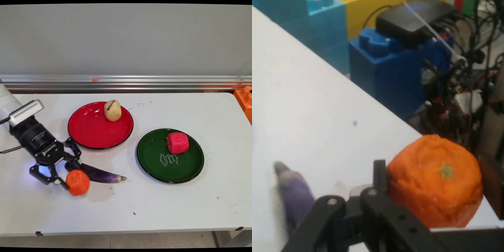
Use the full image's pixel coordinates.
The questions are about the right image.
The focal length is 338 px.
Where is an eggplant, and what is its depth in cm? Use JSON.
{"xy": [294, 193], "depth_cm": 27.7}
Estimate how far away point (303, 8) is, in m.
1.120
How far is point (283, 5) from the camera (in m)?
1.063
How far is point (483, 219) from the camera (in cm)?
29.5
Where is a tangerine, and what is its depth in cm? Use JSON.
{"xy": [436, 179], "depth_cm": 15.9}
